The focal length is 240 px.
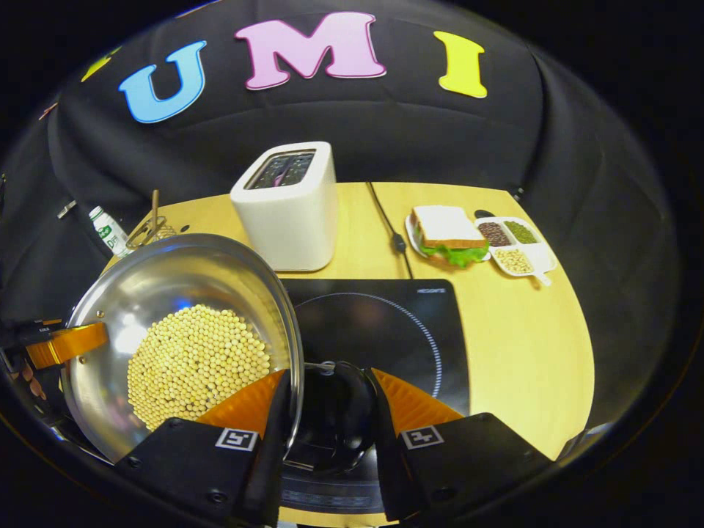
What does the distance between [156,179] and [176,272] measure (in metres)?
0.659

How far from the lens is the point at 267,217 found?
28.2 cm

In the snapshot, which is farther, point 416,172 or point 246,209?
point 416,172

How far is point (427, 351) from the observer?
0.226m

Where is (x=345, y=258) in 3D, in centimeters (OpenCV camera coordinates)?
(-1.0, -1.0, 39.3)

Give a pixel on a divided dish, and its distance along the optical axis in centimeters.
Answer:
(515,246), 36.4 centimeters

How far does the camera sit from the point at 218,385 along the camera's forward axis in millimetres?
142

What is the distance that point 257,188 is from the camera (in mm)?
275

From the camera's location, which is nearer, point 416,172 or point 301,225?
point 301,225

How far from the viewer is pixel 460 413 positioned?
0.568ft

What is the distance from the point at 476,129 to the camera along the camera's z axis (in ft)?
1.730

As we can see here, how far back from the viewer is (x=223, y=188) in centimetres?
65.2

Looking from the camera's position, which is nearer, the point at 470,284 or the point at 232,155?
the point at 470,284

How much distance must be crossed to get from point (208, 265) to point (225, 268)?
2.2 cm

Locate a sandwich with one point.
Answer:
[446, 235]

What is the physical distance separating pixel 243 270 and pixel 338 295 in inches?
5.49

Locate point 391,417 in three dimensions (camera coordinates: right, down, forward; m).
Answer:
(0.019, 0.071, 0.077)

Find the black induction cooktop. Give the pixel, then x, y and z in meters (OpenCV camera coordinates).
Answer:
(383, 323), at (0.037, 0.074, 0.254)

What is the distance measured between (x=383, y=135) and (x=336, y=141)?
0.133 metres

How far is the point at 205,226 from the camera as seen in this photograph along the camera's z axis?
0.488 meters

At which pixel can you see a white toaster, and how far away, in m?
[288,205], 0.269 m
